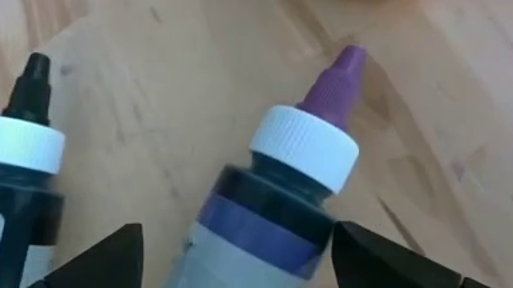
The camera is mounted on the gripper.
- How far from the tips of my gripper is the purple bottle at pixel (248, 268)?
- ~0.3 in
